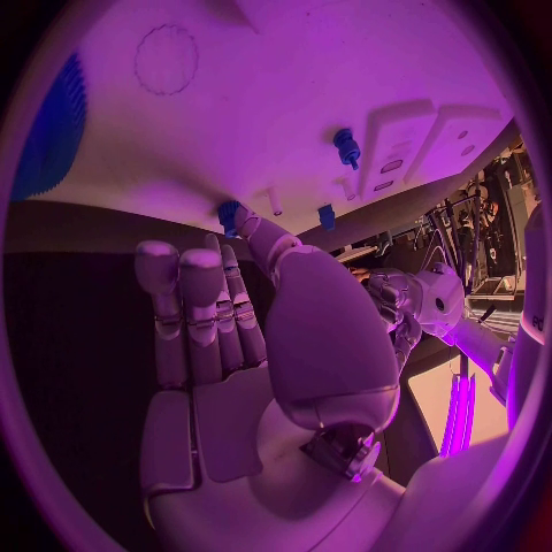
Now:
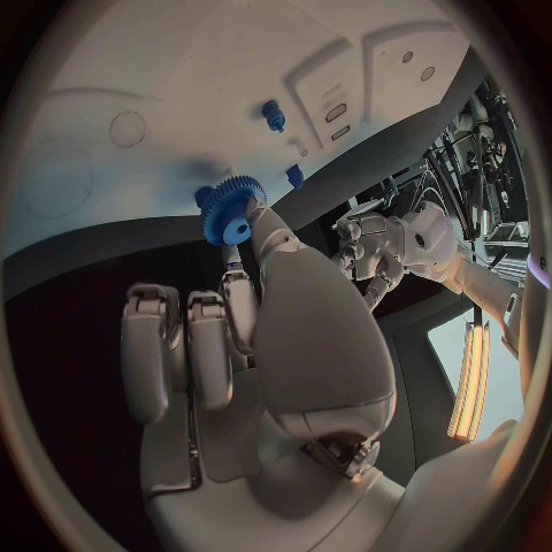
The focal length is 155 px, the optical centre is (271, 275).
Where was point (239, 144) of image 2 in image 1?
[295, 164]
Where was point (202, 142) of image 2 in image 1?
[259, 142]
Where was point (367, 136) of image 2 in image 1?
[396, 192]
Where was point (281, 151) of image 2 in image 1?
[325, 187]
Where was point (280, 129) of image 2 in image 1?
[353, 164]
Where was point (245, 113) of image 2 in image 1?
[319, 133]
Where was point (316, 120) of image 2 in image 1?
[375, 167]
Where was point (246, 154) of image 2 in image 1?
[294, 179]
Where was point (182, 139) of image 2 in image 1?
[237, 125]
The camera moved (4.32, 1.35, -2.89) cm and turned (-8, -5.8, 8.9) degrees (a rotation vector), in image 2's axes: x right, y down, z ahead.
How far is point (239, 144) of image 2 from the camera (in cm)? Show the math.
In image 1: (295, 164)
Lens distortion: too large to triangulate
Depth: about 11.7 cm
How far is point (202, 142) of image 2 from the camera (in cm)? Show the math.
In image 1: (259, 142)
Lens distortion: too large to triangulate
Depth: about 9.6 cm
